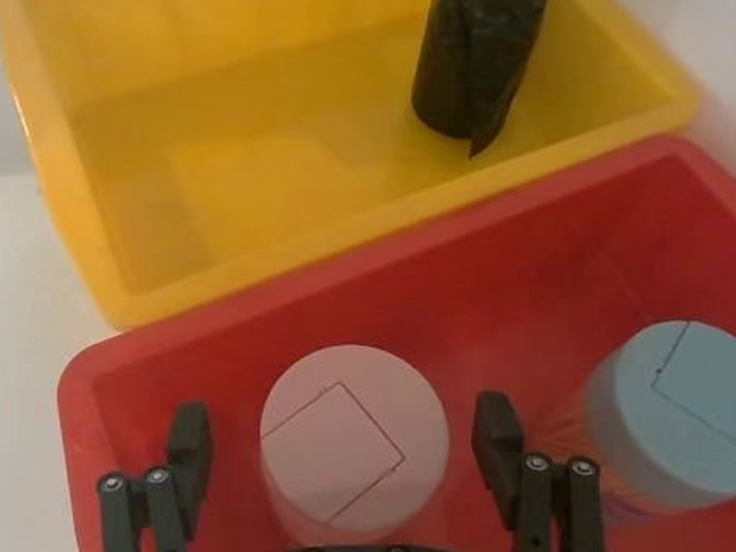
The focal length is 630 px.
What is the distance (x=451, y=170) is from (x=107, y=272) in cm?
17.5

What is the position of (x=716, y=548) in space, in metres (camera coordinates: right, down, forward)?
(0.125, 0.098, 0.229)

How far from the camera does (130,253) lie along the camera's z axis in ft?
0.889

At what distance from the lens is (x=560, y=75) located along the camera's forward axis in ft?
0.974

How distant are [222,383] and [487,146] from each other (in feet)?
0.590

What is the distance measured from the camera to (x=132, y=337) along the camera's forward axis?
17.7 centimetres

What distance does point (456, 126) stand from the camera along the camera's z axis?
0.304 metres

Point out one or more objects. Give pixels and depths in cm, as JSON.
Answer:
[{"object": "grey-blue cylinder", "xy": [690, 413], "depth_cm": 16.9}, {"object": "pale pink cylinder", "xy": [354, 476], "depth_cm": 15.2}]

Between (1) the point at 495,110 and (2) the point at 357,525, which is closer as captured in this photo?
(2) the point at 357,525

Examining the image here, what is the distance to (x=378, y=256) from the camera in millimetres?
201

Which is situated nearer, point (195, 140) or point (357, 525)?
point (357, 525)

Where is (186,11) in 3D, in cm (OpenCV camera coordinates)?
(-8.6, -12.5, 29.2)

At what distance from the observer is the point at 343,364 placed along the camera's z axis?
166mm

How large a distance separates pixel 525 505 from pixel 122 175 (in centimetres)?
23.5

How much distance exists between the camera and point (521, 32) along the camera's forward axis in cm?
26.0

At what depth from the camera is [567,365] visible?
0.851 ft

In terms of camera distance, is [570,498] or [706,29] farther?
[706,29]

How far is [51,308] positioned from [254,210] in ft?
0.324
